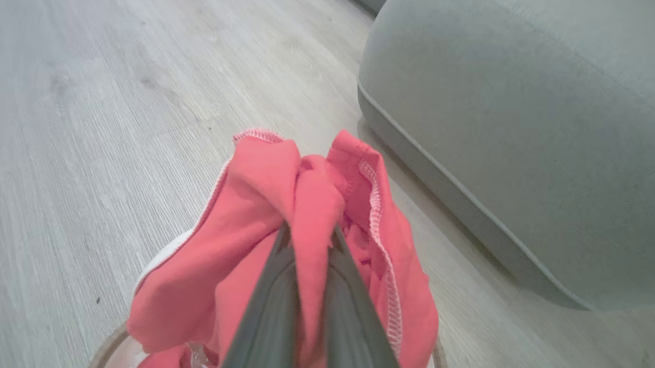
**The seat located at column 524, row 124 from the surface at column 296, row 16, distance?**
Roughly 0.814 m.

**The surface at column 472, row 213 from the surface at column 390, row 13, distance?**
Roughly 0.367 m.

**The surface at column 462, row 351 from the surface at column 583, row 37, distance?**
Roughly 0.467 m.

